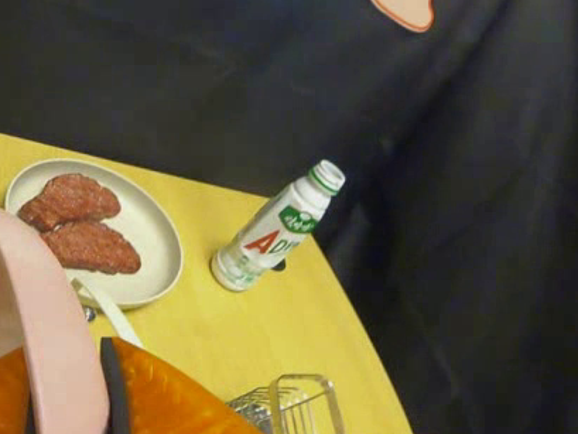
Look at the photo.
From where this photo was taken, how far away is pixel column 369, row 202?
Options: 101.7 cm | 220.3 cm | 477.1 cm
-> 101.7 cm
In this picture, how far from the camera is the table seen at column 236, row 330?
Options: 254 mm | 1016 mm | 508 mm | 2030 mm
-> 508 mm
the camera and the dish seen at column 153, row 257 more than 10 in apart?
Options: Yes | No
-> Yes
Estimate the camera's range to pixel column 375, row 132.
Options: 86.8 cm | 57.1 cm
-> 86.8 cm
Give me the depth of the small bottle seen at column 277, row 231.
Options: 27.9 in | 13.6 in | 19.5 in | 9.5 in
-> 19.5 in
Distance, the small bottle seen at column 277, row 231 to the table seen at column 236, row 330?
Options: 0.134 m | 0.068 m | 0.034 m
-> 0.134 m
